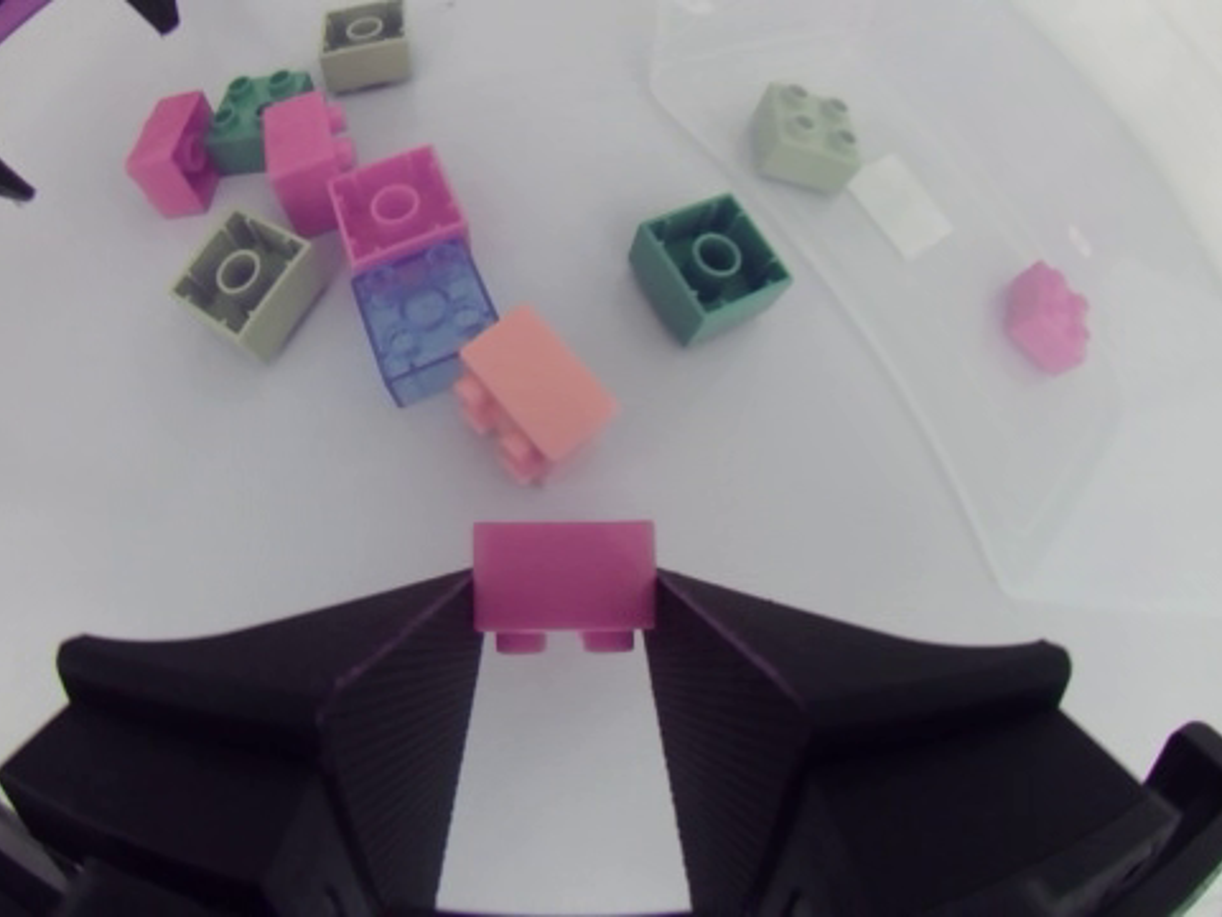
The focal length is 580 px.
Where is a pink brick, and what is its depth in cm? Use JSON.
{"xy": [563, 574], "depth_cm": 9.3}
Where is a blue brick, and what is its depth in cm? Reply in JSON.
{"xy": [423, 294], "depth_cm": 13.6}
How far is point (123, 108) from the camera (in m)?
0.168
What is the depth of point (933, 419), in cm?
16.2
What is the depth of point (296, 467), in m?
0.139
